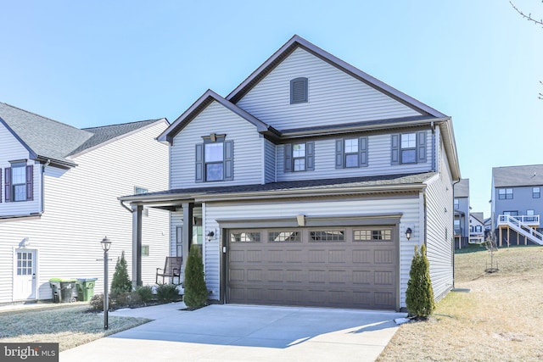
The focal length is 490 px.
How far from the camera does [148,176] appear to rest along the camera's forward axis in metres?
26.4

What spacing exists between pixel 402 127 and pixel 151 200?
8.73 metres

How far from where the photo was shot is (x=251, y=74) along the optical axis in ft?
59.9

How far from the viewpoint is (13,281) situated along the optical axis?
1877 cm

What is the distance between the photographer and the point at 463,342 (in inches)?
362

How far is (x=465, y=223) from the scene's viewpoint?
49.0 m

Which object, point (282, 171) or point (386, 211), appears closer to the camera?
point (386, 211)

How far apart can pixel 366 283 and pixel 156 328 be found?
5625mm

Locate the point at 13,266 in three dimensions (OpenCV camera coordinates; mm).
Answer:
(-9809, 3254, 18781)

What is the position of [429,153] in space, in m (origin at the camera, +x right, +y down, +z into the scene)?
(5.03, -0.89, 15.73)

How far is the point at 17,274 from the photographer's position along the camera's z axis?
19016 millimetres

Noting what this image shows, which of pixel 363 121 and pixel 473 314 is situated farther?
pixel 363 121

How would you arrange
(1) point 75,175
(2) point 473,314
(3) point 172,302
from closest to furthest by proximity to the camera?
(2) point 473,314, (3) point 172,302, (1) point 75,175

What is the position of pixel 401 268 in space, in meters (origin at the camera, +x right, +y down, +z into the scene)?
(3.39, 2.28, 12.88)

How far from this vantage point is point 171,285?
629 inches

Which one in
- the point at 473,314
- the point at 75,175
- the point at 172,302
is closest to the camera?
the point at 473,314

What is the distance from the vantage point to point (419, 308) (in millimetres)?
11430

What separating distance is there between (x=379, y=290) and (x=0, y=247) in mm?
13862

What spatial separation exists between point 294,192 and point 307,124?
4.31 meters

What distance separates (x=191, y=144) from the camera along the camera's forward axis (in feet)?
60.2

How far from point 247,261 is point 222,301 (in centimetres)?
138

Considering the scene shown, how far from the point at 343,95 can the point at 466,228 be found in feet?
120

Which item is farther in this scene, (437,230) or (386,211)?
(437,230)
